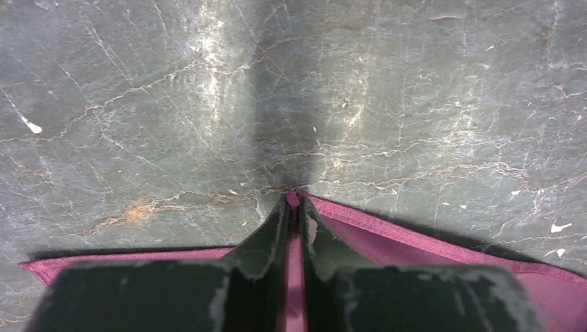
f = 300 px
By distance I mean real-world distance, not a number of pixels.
The distance from point (250, 95) to point (266, 58) is 0.6 inches.
From point (481, 277) to point (105, 211) it is 6.5 inches.
Seen from the camera, point (105, 211) lies at a depth of 5.9 inches.
Between point (481, 277) and point (250, 95), the one that lies farther from the camera is point (250, 95).
Of point (500, 141) and point (82, 61), the more remote from the camera is point (500, 141).
The camera is separated from point (324, 193) by 5.8 inches.
The distance from the camera to point (266, 58) is 4.3 inches.
